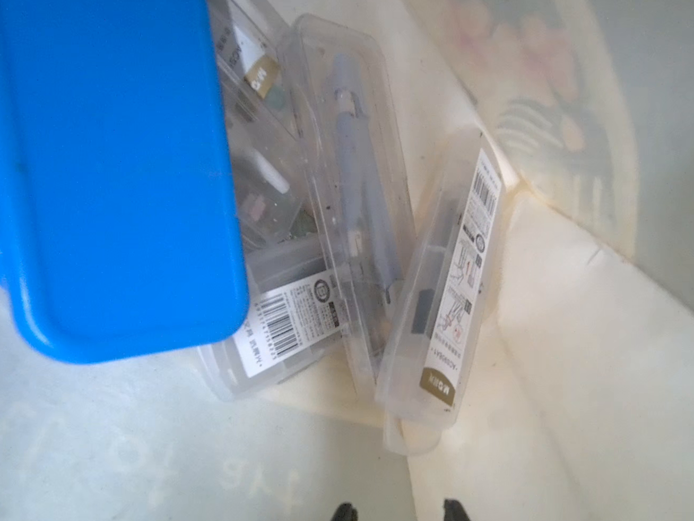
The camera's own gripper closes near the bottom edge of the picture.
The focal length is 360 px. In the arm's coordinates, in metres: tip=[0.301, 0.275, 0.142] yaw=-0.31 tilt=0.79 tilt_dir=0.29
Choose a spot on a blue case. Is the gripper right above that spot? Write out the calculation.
Blue case: pixel (72, 185)
Where the gripper would land: (296, 438)
Error right in the picture ~ -0.065 m
Error up in the picture ~ 0.078 m
Picture right, in the arm's axes = (cos(yaw), sin(yaw)) = (cos(-0.31), sin(-0.31)) = (0.952, -0.305)
Picture up, in the arm's axes = (-sin(yaw), cos(yaw)) = (0.305, 0.952)
Move = error right * picture right + error up * picture up = -0.065 * (0.952, -0.305) + 0.078 * (0.305, 0.952) = (-0.038, 0.094) m
Goal = tip + move = (0.301, 0.275) + (-0.038, 0.094) = (0.263, 0.369) m
Length of the move = sqrt((-0.038)**2 + 0.094**2) = 0.101 m
Lined up (within 0.02 m)? 0.101 >= 0.02, so no
